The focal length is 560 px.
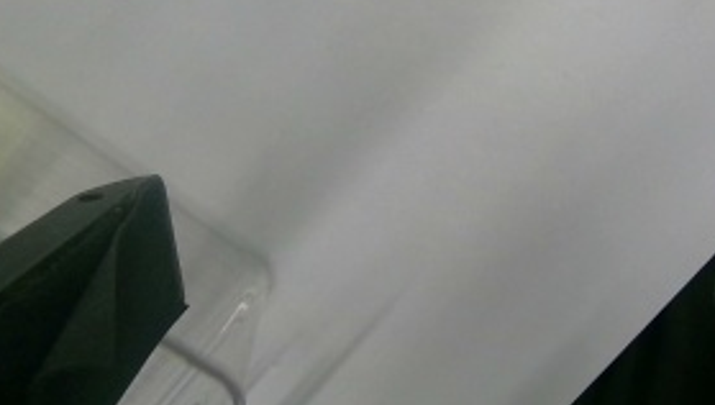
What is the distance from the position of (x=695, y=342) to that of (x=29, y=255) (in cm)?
29.6

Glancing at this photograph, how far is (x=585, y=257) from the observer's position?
208mm

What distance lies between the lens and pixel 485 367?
218 millimetres

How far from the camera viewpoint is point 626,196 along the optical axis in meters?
0.202

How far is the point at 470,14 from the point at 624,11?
0.055 meters

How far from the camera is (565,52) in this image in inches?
7.38

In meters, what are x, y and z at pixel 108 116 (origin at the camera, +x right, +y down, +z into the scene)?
(-0.077, -0.026, 0.185)

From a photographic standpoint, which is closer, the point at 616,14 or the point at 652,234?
the point at 616,14

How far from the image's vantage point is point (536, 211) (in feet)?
0.663

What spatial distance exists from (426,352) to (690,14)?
0.517 feet

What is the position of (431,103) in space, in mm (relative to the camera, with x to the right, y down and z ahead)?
(26, -33, 190)

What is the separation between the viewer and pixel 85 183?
190 millimetres

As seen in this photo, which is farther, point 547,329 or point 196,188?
point 547,329

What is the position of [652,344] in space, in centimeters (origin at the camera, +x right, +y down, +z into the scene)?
(14.9, 7.2, 26.1)

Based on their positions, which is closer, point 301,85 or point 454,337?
point 301,85

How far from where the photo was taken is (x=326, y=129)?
190 millimetres

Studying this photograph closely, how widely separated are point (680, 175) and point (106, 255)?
7.94 inches

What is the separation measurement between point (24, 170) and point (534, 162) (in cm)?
16.9

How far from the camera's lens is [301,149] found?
191mm

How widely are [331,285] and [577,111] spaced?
4.30 inches

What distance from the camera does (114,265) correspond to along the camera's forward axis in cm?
7.8
